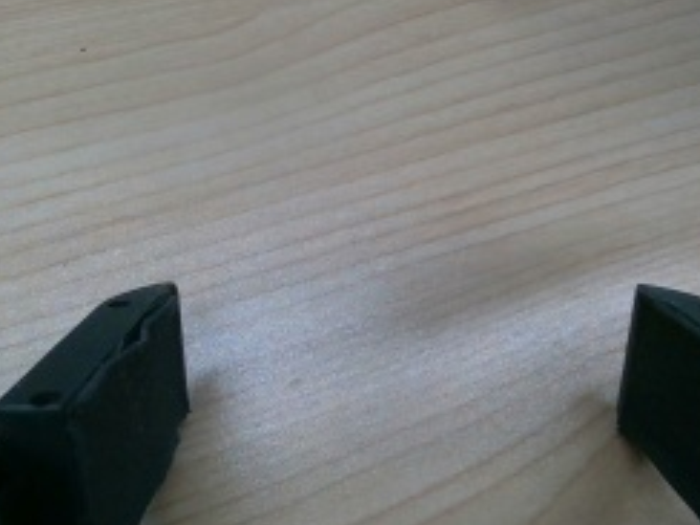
Depth check: which is nearer the camera, point (76, 61) or point (78, 285)? point (78, 285)
How far into the scene is point (70, 136), counting from the camera? Depth: 5.4 inches.
Estimate the true distance between point (239, 334) and point (466, 360). Straight line: 1.6 inches.
How far is point (239, 334) from me, looking through this camera? Approximately 4.5 inches.
Point (426, 371) — depth? It's 4.4 inches away.
Give me the range from the camera to point (466, 360). Close to 4.4 inches.
